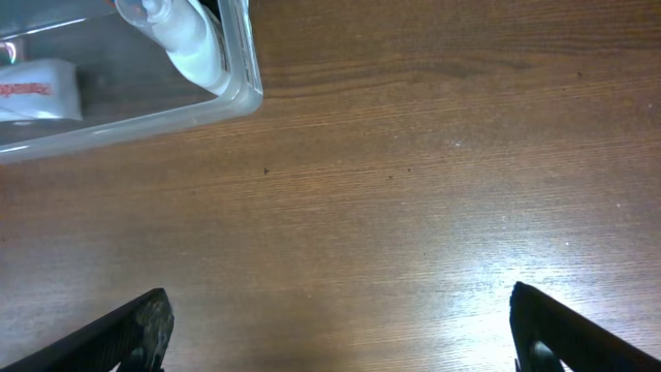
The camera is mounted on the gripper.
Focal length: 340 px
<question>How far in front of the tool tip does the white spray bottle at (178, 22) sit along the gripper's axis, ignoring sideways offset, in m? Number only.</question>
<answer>0.134</answer>
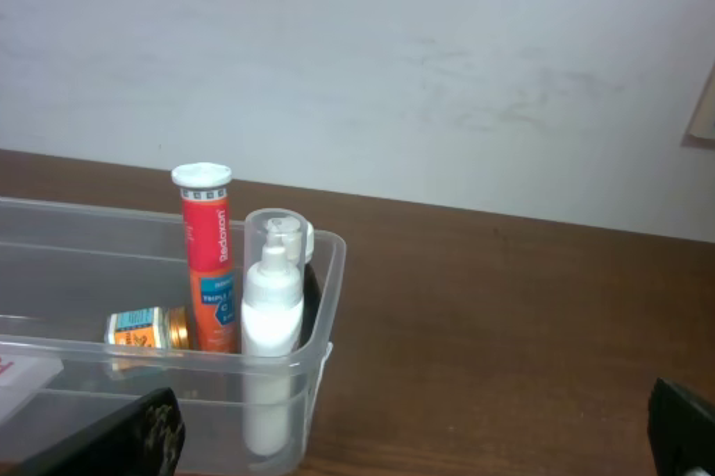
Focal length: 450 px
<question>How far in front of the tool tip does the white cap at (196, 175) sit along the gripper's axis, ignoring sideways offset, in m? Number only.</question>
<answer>0.189</answer>
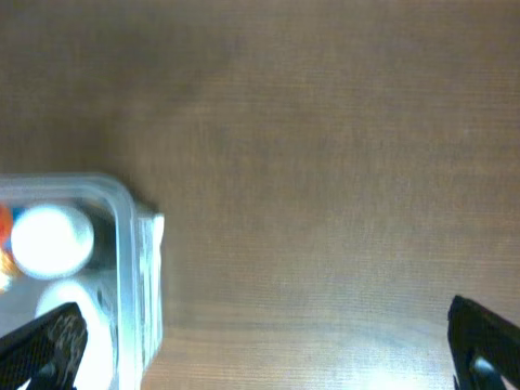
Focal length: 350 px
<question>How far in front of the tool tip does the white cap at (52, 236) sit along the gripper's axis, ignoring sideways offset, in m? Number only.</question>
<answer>0.061</answer>
